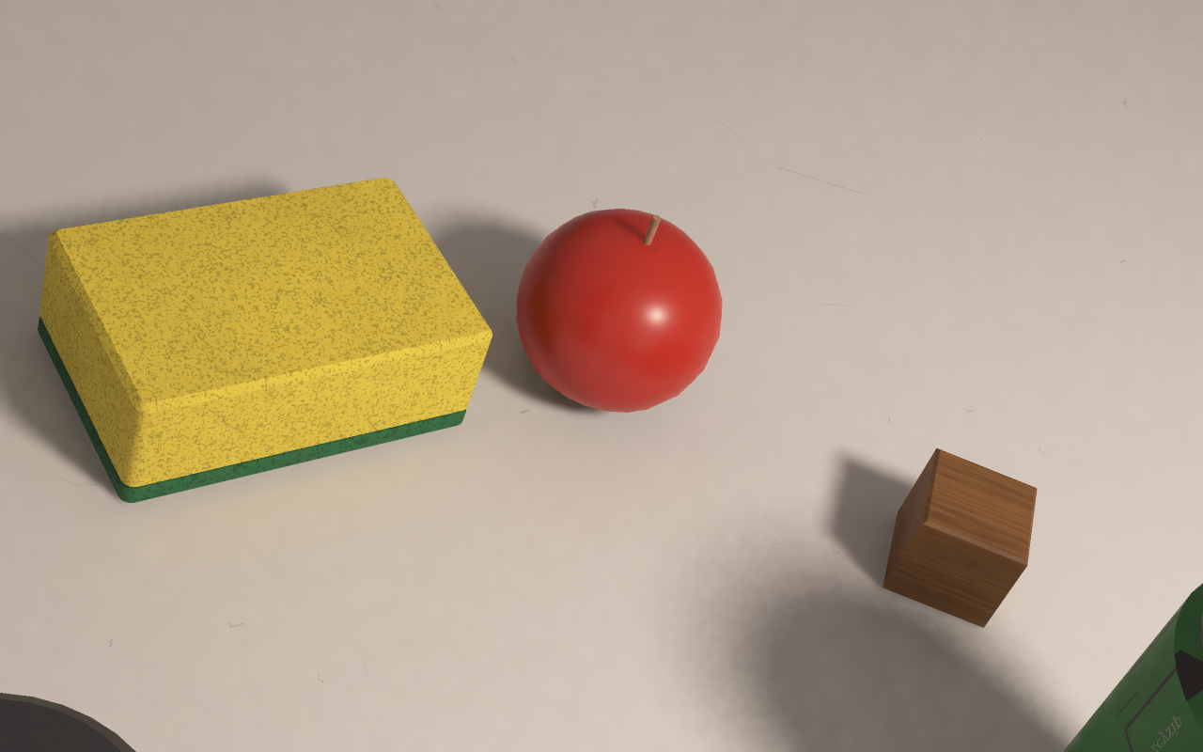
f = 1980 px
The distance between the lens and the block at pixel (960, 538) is 59 cm.
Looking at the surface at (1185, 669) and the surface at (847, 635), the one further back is the surface at (847, 635).
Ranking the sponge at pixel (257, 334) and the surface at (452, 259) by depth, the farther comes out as the surface at (452, 259).
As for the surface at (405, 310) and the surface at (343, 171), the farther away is the surface at (343, 171).
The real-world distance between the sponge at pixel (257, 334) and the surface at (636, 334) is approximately 11 cm.
